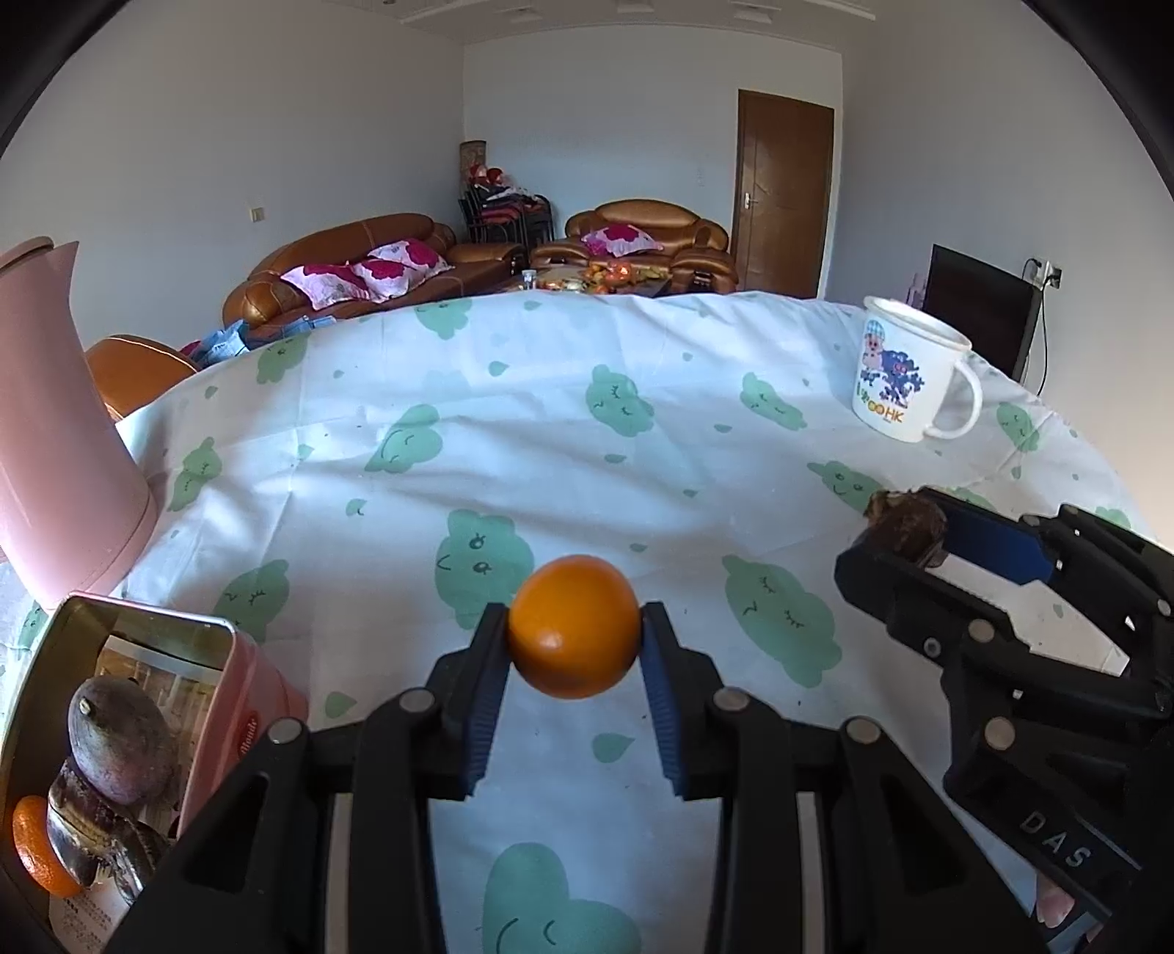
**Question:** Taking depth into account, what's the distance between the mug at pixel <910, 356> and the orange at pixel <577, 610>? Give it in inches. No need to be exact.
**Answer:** 12

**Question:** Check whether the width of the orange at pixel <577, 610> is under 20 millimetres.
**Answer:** no

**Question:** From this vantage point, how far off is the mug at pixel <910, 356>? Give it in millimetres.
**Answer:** 244

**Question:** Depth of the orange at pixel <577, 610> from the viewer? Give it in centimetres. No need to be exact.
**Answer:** 10

